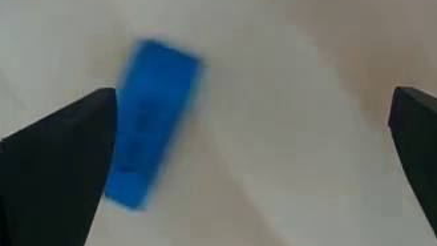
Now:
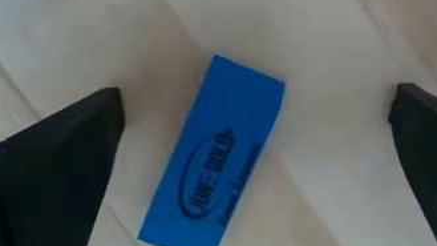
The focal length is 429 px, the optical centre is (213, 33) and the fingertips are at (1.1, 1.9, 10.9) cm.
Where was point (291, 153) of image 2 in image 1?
[210, 120]
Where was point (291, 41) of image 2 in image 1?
[204, 28]
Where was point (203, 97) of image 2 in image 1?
[138, 70]
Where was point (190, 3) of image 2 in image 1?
out of view
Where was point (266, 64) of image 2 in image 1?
[185, 46]
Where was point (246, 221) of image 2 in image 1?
[172, 175]
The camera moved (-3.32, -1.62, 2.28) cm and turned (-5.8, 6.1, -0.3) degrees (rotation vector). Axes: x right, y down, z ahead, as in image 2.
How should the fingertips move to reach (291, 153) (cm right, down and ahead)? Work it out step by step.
Match in image 1: (210, 120)
Lens distortion: small
Without the rotation = (210, 120) rotated by (5.8, -6.1, 0.3) degrees = (164, 76)
Shift in x = 164 - 291 = -127 px
Pixels from centre = 164 - 213 = -49 px
Depth = (focal length · move right - pixels from centre · move ahead) / shift = (429 · (-3.32) - (-49) · 2.28) / (-127) = (-1424.28 - (-111.72)) / (-127) = -1312.56 / (-127) = 10.3 cm
Right of the camera = (x - centre x) · depth / focal length = (291 - 213) · 10.3 / 429 = 1.9 cm
Down from the camera = (y - centre y) · depth / focal length = (153 - 33) · 10.3 / 429 = 2.9 cm
From the fingertips = (right, down, depth) - fingertips = (1.9, 2.9, 10.3) - (1.1, 1.9, 10.9) = (0.8, 1.0, -0.6) cm
Between the fingers? yes
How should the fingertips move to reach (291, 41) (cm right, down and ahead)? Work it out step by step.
Match in image 1: (204, 28)
Lens distortion: small
Without the rotation = (204, 28) rotated by (5.8, -6.1, 0.3) degrees = (158, -16)
Shift in x = 158 - 291 = -133 px
Pixels from centre = 158 - 213 = -55 px
Depth = (focal length · move right - pixels from centre · move ahead) / shift = (429 · (-3.32) - (-55) · 2.28) / (-133) = (-1424.28 - (-125.4)) / (-133) = -1298.88 / (-133) = 9.8 cm
Right of the camera = (x - centre x) · depth / focal length = (291 - 213) · 9.8 / 429 = 1.8 cm
Down from the camera = (y - centre y) · depth / focal length = (41 - 33) · 9.8 / 429 = 0.2 cm
From the fingertips = (right, down, depth) - fingertips = (1.8, 0.2, 9.8) - (1.1, 1.9, 10.9) = (0.7, -1.7, -1.1) cm
Between the fingers? no
